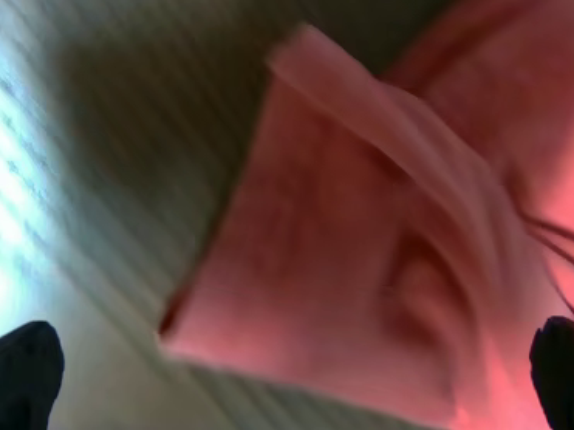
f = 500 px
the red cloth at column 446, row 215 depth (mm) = 162
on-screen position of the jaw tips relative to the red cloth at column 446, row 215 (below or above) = below
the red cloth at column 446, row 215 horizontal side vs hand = right
